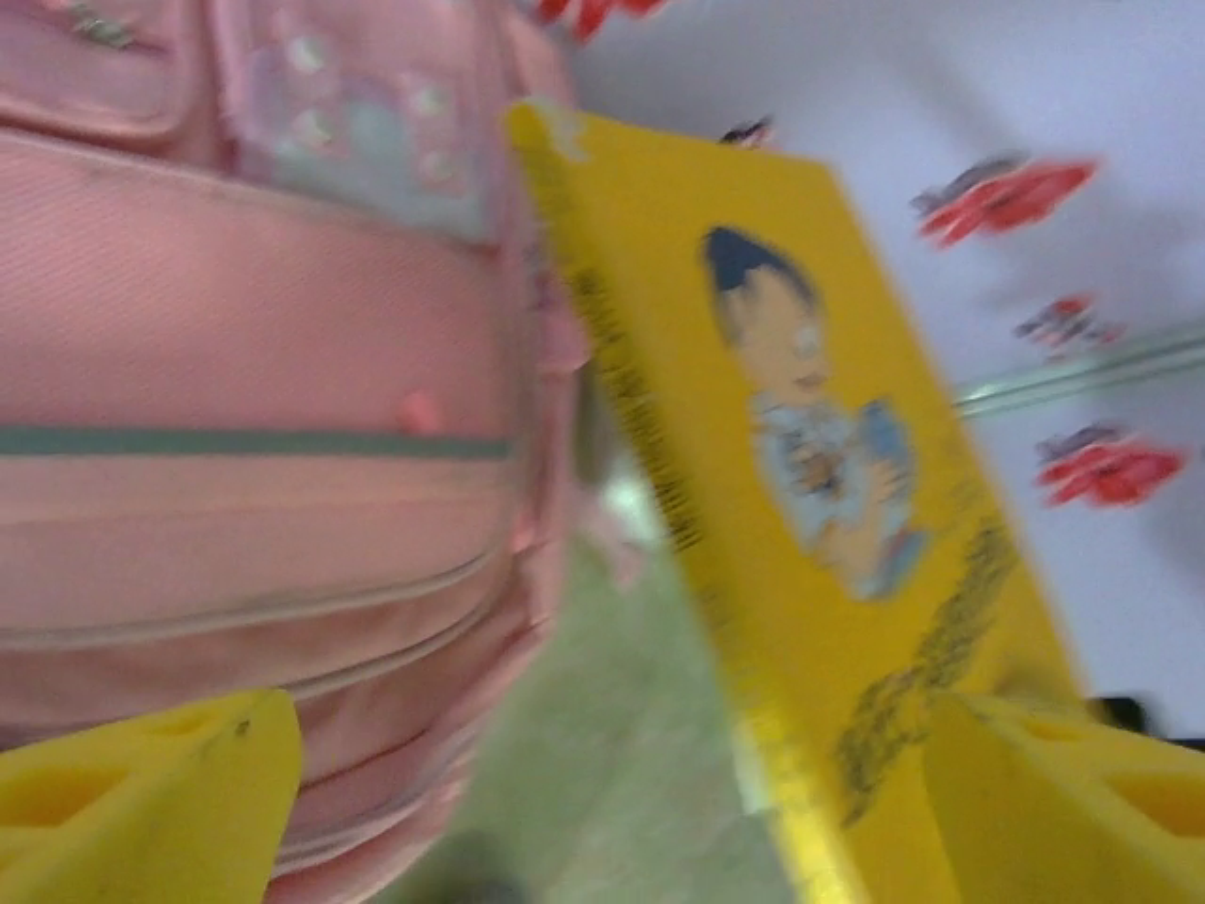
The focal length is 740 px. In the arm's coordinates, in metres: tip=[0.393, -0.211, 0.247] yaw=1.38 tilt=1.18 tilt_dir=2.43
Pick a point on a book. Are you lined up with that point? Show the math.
Book: at (810, 471)
Spot straight below the gripper: (120, 722)
Gap right in the picture ≈ 0.079 m
Gap up in the picture ≈ 0.057 m
Picture right, in the arm's axes = (cos(yaw), sin(yaw)) = (cos(1.38), sin(1.38)) = (0.190, 0.982)
Picture up, in the arm's axes = (-sin(yaw), cos(yaw)) = (-0.982, 0.190)
Move = gap right · picture right + gap up · picture up = 0.079 · (0.190, 0.982) + 0.057 · (-0.982, 0.190) = (-0.041, 0.088) m
New position = tip + move = (0.393, -0.211) + (-0.041, 0.088) = (0.352, -0.123) m
Distance to move = √((-0.041)² + 0.088²) = 0.097 m
Lined up (within 0.02 m)? 0.097 ≥ 0.02, so no
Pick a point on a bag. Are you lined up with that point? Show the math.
Bag: at (245, 377)
Spot straight below the gripper: (120, 722)
Gap right in the picture ≈ 0.010 m
Gap up in the picture ≈ 0.109 m
Picture right, in the arm's axes = (cos(yaw), sin(yaw)) = (cos(1.38), sin(1.38)) = (0.190, 0.982)
Picture up, in the arm's axes = (-sin(yaw), cos(yaw)) = (-0.982, 0.190)
Move = gap right · picture right + gap up · picture up = 0.010 · (0.190, 0.982) + 0.109 · (-0.982, 0.190) = (-0.105, 0.031) m
New position = tip + move = (0.393, -0.211) + (-0.105, 0.031) = (0.288, -0.180) m
Distance to move = √((-0.105)² + 0.031²) = 0.109 m
Lined up (within 0.02 m)? 0.109 ≥ 0.02, so no
